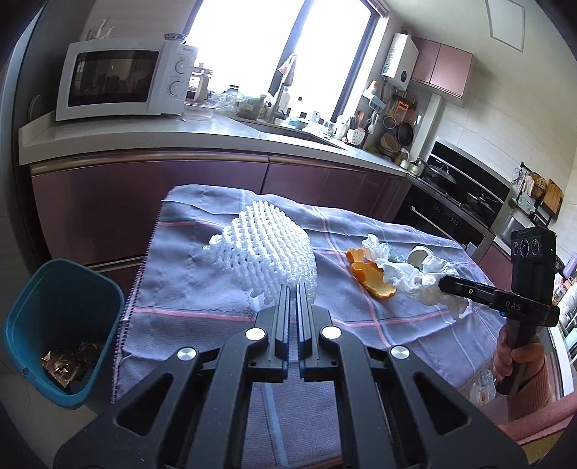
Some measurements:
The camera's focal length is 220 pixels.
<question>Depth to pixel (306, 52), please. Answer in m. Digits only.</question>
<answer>1.156</answer>
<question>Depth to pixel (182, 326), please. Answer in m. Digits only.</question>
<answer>0.175</answer>
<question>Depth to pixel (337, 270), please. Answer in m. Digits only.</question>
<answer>0.329</answer>
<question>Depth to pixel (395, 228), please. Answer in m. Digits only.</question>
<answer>0.562</answer>
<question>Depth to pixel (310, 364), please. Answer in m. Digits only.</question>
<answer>0.067</answer>
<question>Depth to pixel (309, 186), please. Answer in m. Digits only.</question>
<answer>0.896</answer>
